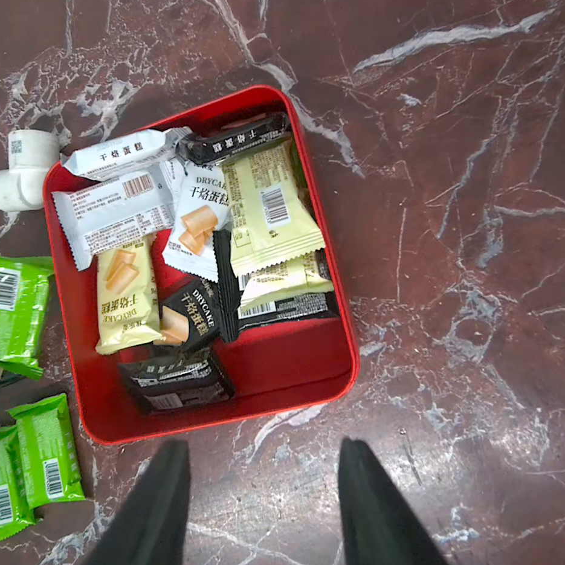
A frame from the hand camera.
### Tell me if the green packet @ 48,451 would slide into a 3.3 centimetres opening without touching the sides. Answer yes or no.
No.

### How far away from the viewer does the white packet @ 200,209 sit (centimetres)? Round it.
28 centimetres.

### Can you tell how far the green packet @ 48,451 is from the camera (centimetres)? Round it.
33 centimetres.

### So how far away from us is the red box in this picture (centimetres)? Round it.
29 centimetres.

### Where along the depth axis is the white pipe fitting, counting from the camera (centimetres)? Round it.
33 centimetres.

